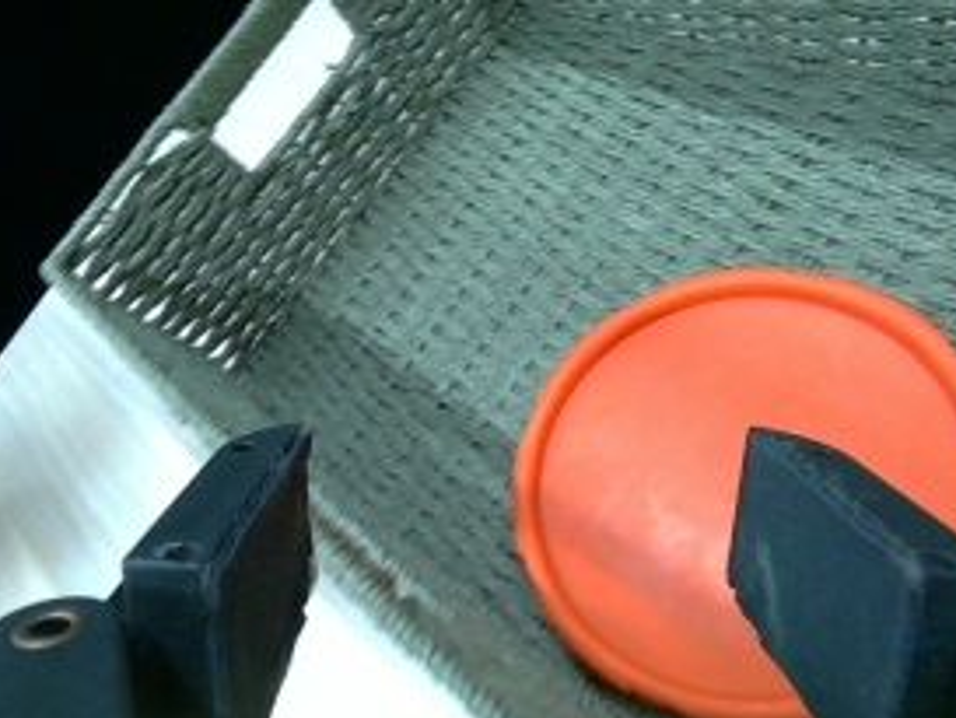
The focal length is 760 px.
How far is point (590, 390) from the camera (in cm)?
28.0
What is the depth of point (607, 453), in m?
0.269
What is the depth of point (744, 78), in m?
0.318
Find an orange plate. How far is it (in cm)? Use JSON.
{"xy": [779, 348], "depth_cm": 25.3}
